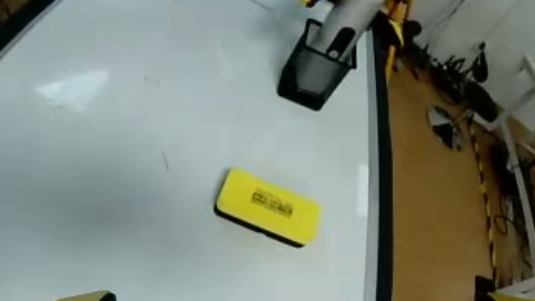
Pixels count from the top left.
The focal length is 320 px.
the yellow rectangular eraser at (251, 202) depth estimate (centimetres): 32.8
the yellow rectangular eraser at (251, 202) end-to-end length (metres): 0.108
